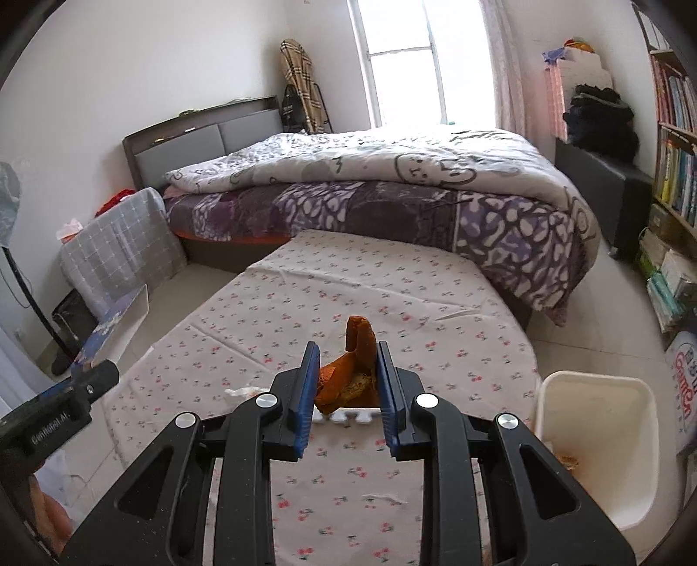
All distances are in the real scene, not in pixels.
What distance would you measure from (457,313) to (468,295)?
48mm

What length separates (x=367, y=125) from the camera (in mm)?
2418

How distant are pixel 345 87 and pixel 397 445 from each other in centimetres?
299.6

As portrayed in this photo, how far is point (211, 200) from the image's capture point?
40.23 inches

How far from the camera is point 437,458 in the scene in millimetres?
52

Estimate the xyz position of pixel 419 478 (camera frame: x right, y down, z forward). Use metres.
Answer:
(0.072, 0.196, 0.214)

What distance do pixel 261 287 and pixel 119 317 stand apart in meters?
0.380

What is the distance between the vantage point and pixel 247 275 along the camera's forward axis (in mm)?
576

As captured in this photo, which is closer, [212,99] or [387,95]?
[212,99]

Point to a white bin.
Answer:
[597, 440]

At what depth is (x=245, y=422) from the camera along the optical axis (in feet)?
0.215

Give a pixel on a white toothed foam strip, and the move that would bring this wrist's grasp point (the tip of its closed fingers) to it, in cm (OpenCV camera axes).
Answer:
(343, 415), offset (-0.7, 11.6, 15.9)

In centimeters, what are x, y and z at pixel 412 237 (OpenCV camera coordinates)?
(14.0, -10.5, 57.6)

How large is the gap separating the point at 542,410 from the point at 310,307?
387mm

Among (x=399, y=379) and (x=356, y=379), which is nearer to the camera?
(x=399, y=379)

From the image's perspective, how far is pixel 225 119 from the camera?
5.618 ft

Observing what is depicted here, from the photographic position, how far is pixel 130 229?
1.019 meters

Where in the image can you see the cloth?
(348, 283)

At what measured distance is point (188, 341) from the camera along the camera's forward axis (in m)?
0.437

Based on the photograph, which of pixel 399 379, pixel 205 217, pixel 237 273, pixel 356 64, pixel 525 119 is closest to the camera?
pixel 399 379

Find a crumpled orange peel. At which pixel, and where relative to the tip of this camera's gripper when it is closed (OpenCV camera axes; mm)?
(355, 370), offset (2, 3, -10)
